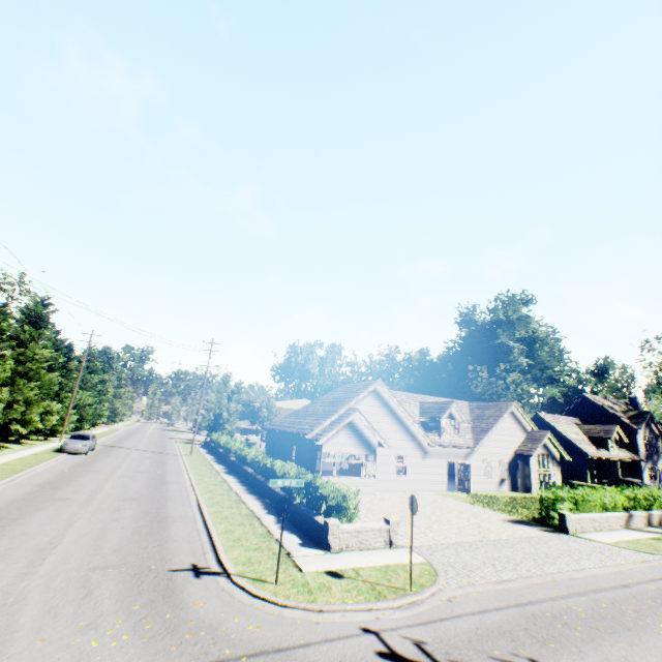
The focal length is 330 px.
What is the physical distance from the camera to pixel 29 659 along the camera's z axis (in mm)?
5402

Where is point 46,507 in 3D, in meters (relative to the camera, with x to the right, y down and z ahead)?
(-11.39, 7.05, 13.23)

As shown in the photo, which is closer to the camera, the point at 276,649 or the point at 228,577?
the point at 276,649

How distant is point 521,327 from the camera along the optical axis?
2773 inches

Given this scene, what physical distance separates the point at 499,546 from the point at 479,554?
6.33ft

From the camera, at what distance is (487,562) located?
37.5 feet

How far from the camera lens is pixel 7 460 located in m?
21.7

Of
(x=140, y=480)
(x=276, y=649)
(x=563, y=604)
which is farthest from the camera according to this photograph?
(x=140, y=480)

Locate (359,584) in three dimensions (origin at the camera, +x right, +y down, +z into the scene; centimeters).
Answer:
(76, 677, 883)

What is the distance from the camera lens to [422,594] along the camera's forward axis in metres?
8.62

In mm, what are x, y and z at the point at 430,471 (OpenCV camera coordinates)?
(7718, 10837, 25594)

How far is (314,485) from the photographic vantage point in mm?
14266

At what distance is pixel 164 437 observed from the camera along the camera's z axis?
54.5 meters

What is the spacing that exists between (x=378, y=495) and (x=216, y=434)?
2621 centimetres

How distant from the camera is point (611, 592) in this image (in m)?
10.0

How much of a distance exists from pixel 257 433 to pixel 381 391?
152 ft

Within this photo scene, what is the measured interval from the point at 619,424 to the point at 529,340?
3970cm

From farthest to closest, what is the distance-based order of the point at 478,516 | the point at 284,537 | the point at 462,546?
the point at 478,516
the point at 462,546
the point at 284,537

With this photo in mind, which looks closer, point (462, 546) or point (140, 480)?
point (462, 546)

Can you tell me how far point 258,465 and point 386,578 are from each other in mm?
15809

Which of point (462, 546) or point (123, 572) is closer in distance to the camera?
point (123, 572)

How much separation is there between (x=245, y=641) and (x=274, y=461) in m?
13.6

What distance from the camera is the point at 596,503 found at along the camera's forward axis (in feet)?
60.4
